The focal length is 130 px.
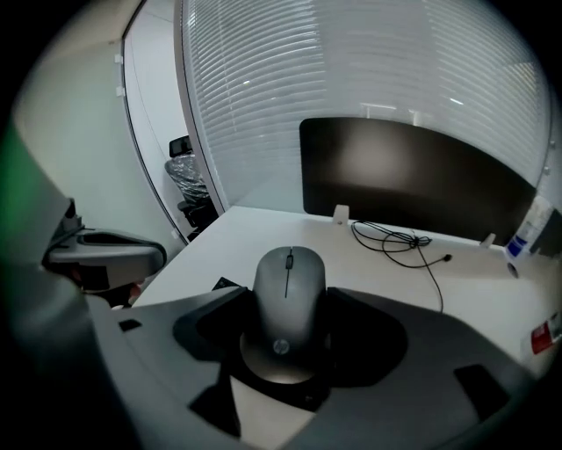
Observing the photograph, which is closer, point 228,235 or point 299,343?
point 299,343

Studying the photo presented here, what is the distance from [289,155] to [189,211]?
117.4 centimetres

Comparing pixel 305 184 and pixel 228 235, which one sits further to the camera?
pixel 228 235

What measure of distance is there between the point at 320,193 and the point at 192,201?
1.333 m

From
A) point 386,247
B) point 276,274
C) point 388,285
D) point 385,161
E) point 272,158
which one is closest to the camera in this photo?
point 276,274

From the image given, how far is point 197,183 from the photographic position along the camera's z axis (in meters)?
1.179

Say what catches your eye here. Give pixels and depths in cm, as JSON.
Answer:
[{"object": "grey mouse", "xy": [288, 304], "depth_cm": 8.2}]

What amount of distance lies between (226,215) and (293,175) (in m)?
0.277

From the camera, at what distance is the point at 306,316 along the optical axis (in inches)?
3.05

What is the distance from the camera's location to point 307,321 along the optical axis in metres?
0.076

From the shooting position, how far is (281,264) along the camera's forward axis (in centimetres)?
10.2

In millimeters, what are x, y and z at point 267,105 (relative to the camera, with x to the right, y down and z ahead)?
(-42, -305, 270)

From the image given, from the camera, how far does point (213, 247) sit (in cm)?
33.4

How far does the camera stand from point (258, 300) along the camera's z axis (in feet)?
0.289

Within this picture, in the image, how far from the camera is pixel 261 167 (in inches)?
15.17

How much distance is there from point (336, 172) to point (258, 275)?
0.272 meters

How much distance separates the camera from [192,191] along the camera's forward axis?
1162mm

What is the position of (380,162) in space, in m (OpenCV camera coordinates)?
(0.198, -0.128, 0.222)
